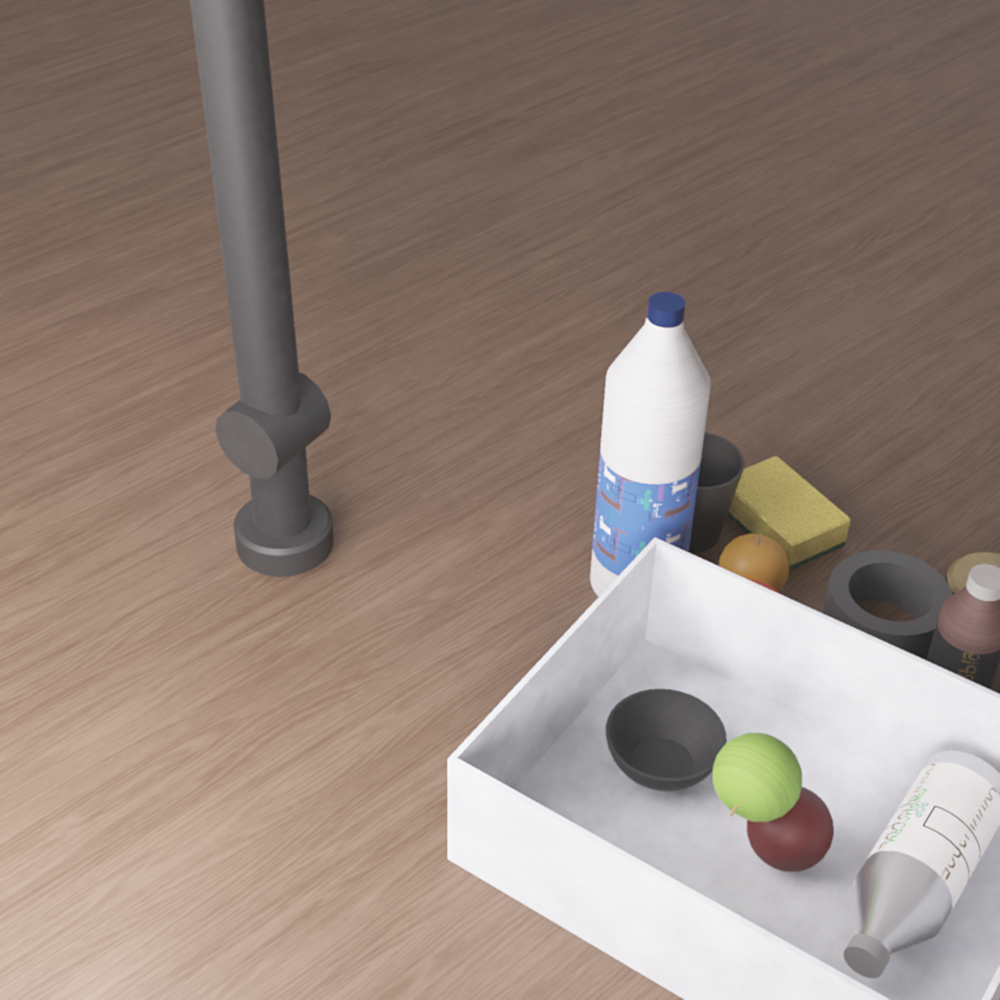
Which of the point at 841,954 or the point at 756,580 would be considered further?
the point at 756,580

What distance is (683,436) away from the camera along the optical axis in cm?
130.3

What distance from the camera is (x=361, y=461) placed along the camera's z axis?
5.215ft

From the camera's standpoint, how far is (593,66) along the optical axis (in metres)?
2.31

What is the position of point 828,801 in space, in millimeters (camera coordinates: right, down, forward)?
(267, 245, 1265)

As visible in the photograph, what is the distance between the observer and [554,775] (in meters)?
1.28

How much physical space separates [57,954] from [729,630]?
59.8 centimetres

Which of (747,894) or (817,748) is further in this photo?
(817,748)

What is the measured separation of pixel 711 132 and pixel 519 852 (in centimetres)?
129.4

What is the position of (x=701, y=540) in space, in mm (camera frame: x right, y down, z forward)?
(192, 39, 1481)

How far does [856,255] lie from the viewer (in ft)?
6.28

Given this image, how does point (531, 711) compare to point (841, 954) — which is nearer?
point (841, 954)

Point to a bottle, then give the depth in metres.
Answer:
(649, 442), 1.302 metres

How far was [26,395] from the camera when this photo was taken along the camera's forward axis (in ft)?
5.46

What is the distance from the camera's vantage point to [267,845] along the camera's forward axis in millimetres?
1224

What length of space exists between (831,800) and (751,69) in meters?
1.37

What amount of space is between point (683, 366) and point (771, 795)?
1.174 feet

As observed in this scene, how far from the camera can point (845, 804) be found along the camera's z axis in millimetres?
1263
